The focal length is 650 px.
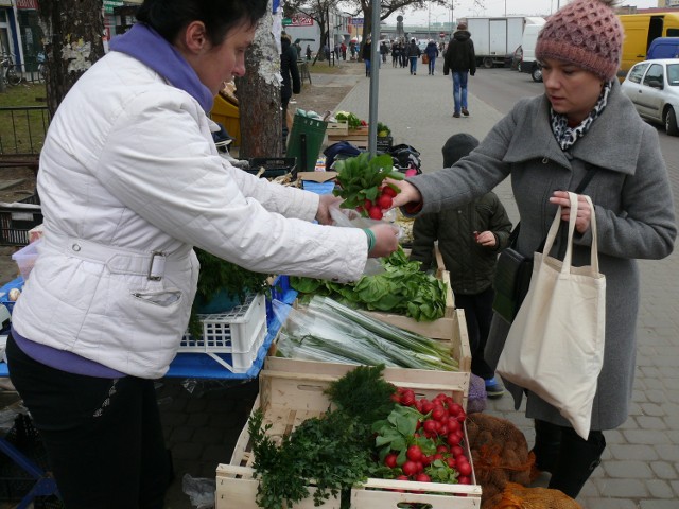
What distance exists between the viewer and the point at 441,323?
369cm

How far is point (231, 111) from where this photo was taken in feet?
35.8

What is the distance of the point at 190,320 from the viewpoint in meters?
2.59

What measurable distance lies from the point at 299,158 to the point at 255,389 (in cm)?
446

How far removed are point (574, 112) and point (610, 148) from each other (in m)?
0.19

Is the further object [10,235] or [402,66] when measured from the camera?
[402,66]

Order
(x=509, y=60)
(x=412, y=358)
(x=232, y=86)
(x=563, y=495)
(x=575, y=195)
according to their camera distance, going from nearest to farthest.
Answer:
(x=575, y=195)
(x=563, y=495)
(x=412, y=358)
(x=232, y=86)
(x=509, y=60)

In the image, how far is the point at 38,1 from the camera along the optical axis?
17.2 ft

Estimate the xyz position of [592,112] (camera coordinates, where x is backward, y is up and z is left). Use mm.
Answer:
(-2344, 507, -906)

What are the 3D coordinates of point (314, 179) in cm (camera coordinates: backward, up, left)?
(-659, 75, 25)

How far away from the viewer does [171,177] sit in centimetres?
169

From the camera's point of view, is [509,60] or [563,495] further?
[509,60]

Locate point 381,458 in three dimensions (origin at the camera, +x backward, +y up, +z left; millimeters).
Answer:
(-2736, -854, -175)

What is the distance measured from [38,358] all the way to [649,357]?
14.7ft

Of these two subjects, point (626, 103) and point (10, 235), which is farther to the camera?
point (10, 235)

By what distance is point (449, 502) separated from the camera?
7.98 feet

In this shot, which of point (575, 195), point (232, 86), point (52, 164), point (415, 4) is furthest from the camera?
point (415, 4)

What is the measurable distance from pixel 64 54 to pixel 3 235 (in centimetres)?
216

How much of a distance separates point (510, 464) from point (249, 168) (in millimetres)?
3462

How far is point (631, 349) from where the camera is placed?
2.55m

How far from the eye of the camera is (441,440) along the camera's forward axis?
113 inches

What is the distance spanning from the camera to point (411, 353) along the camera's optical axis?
3.46 metres

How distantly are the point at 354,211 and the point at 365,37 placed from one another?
47.2 m
